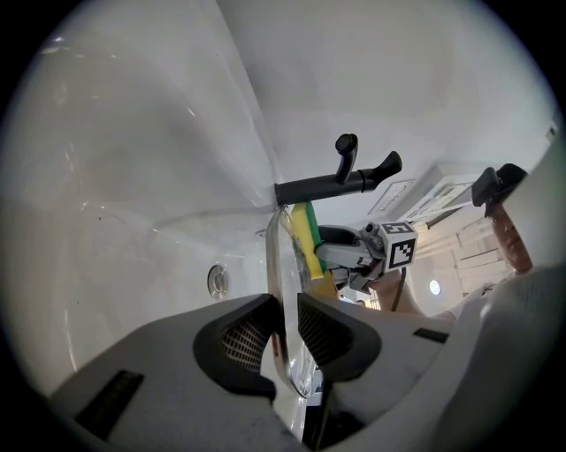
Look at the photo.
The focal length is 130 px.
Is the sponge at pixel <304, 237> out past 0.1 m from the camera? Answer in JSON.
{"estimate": true}
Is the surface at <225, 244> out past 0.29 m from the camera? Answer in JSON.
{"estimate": false}
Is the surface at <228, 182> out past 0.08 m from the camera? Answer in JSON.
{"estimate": true}
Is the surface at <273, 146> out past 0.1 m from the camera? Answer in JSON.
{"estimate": true}
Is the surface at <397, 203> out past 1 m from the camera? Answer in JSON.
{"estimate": false}
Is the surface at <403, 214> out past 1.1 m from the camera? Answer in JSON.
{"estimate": false}
